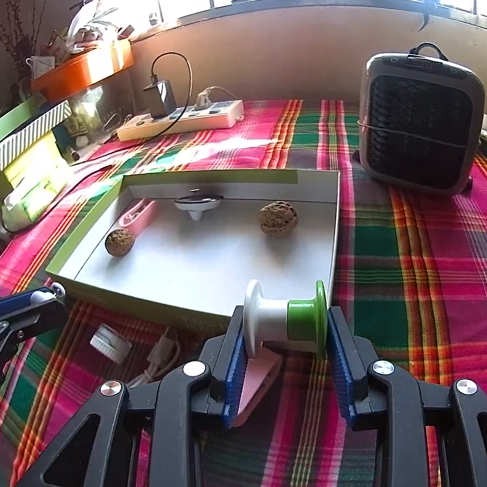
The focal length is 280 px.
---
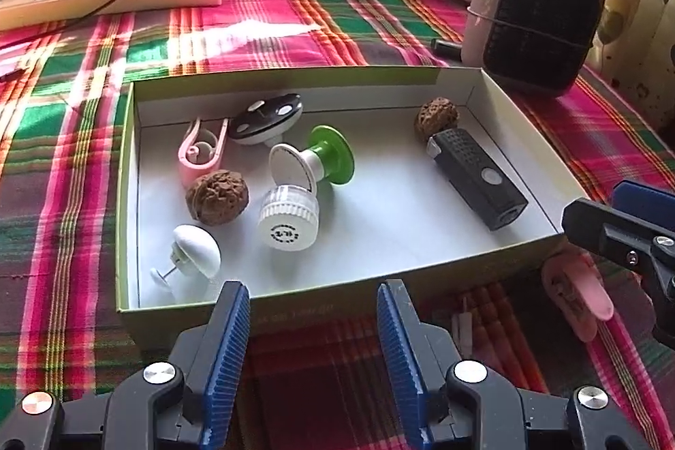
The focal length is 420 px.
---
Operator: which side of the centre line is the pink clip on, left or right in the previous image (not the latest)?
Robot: left
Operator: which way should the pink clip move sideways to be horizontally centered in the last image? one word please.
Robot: right
